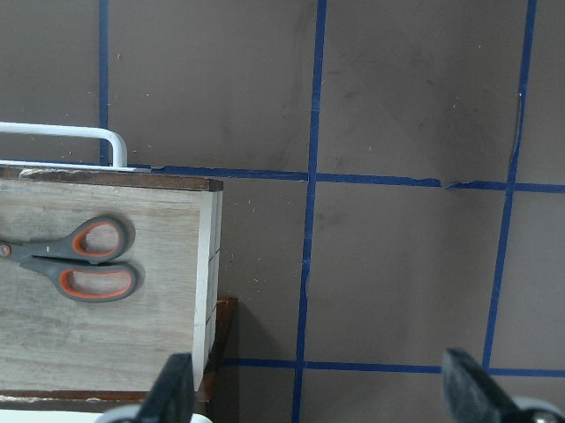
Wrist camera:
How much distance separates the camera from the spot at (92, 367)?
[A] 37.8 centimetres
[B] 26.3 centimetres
[A]
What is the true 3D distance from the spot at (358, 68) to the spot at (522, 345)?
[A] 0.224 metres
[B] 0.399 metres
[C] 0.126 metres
[B]
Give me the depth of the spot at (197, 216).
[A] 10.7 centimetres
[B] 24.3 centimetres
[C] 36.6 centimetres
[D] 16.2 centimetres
[C]
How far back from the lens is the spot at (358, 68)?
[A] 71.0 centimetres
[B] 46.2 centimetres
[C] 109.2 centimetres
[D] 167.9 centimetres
[B]
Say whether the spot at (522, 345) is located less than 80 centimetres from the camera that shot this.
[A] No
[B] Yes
[B]
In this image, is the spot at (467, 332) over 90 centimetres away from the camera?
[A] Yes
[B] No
[B]
